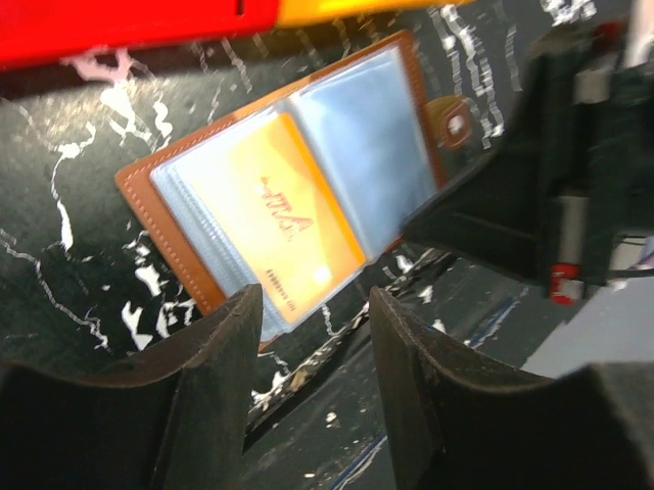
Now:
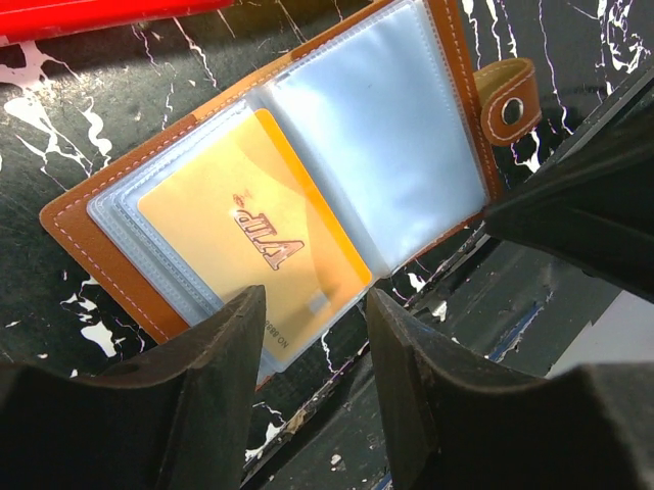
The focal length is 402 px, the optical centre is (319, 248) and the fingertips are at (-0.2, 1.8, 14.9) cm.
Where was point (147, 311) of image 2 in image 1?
[183, 262]
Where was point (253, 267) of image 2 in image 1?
[271, 236]
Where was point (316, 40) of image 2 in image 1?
[327, 68]
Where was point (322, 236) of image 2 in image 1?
[327, 217]
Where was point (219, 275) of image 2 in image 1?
[244, 239]
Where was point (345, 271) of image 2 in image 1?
[345, 251]
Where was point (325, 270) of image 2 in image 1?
[329, 246]
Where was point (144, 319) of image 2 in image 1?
[179, 268]
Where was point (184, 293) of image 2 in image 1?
[215, 249]
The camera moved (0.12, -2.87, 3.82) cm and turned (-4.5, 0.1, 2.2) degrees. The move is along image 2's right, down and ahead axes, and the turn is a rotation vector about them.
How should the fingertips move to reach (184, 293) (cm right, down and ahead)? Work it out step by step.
Match in image 1: (215, 249)
Lens distortion: small
Corrected for the turn = (215, 249) rotated by (4.5, -0.1, -2.2) degrees = (213, 221)
Parallax in y = 221 - 293 = -72 px
Pixels from centre = 221 - 248 = -27 px
Depth = (focal length · move down - pixels from centre · move ahead) / parallax = (402 · (-2.87) - (-27) · 3.82) / (-72) = (-1153.74 - (-103.14)) / (-72) = -1050.6 / (-72) = 14.6 cm
Right of the camera = (x - centre x) · depth / focal length = (184 - 319) · 14.6 / 402 = -4.9 cm
Down from the camera = (y - centre y) · depth / focal length = (293 - 248) · 14.6 / 402 = 1.6 cm
From the fingertips = (right, down, depth) - fingertips = (-4.9, 1.6, 14.6) - (-0.2, 1.8, 14.9) = (-4.7, -0.2, -0.3) cm
Is that point where the fingertips would close? maybe
